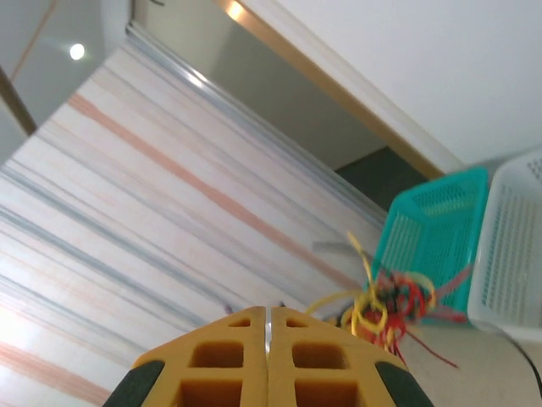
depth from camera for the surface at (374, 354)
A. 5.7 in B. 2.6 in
B
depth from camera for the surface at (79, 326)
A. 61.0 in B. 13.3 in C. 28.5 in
C
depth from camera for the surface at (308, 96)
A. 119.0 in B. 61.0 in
A
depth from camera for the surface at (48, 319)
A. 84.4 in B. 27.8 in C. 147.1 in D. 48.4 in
B
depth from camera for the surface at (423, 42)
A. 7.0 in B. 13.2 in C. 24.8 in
C
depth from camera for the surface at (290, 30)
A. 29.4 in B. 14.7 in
A
